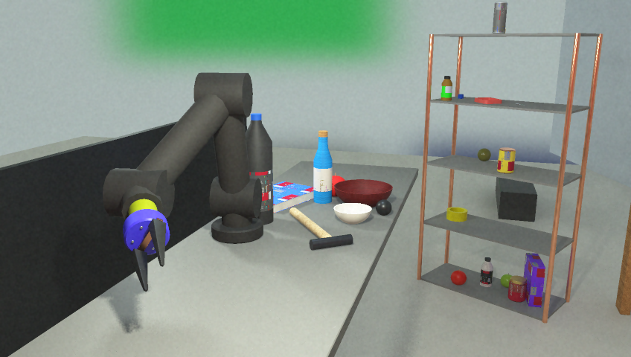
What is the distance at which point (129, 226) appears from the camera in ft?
3.325

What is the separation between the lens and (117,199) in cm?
112.7

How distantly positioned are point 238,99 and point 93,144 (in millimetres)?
485

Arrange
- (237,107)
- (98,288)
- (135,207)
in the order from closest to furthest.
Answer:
(135,207) < (237,107) < (98,288)

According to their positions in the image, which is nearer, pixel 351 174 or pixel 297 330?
pixel 297 330

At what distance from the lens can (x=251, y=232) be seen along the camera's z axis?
1417mm

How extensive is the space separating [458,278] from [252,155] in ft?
5.458

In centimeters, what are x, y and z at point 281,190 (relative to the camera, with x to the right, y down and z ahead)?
(-11.2, 3.8, 182.0)

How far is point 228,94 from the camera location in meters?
1.253

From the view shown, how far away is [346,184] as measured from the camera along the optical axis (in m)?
1.810

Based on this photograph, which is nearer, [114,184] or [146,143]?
[114,184]

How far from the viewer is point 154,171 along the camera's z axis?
115.2cm

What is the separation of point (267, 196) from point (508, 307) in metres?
1.576

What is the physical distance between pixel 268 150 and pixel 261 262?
356 mm

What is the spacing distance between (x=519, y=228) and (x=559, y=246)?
0.262 m

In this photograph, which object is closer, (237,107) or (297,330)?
(297,330)

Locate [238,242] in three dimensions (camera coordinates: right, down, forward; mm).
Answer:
(-198, 163, 1407)

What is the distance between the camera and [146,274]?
98.0cm

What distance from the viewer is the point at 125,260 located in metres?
1.637

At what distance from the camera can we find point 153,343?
0.943 meters

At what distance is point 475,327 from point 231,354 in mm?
1769

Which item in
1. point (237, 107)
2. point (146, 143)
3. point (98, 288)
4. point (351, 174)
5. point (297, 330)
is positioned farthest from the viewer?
point (351, 174)

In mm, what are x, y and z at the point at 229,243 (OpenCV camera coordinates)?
(-222, 168, 1413)
